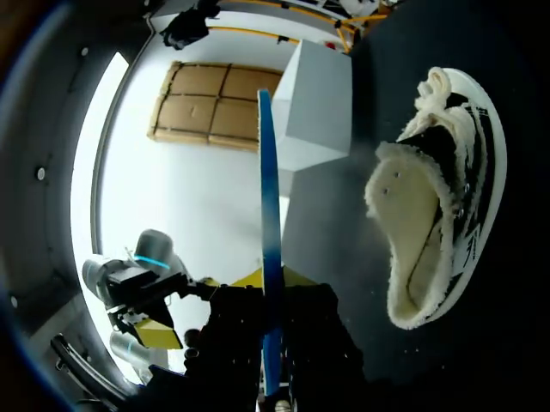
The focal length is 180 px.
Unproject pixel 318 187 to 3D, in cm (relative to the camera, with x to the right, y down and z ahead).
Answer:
(11.8, -4.1, 47.6)

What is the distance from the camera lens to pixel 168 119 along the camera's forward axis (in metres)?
1.26

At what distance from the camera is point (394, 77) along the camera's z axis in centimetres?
20.4

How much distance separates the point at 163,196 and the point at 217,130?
0.74 meters

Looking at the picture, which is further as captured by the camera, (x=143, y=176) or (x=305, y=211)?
(x=143, y=176)

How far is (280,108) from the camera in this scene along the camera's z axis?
662mm

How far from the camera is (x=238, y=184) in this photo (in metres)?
1.50

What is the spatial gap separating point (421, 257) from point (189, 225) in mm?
1600

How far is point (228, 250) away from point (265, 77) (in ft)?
5.17

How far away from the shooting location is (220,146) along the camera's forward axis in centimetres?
141.3

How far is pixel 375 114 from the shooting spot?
0.870 ft

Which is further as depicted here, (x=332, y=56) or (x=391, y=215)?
(x=332, y=56)

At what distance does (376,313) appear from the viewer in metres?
0.19

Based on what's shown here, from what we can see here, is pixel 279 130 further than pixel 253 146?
No

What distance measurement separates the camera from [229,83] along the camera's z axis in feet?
4.25

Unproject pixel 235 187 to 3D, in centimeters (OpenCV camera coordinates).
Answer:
(-32.9, -12.9, 150.0)

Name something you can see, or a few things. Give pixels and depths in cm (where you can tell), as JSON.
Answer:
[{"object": "shoe", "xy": [438, 197]}, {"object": "insole", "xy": [271, 249], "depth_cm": 8.8}]

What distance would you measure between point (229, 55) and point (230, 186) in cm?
122.0
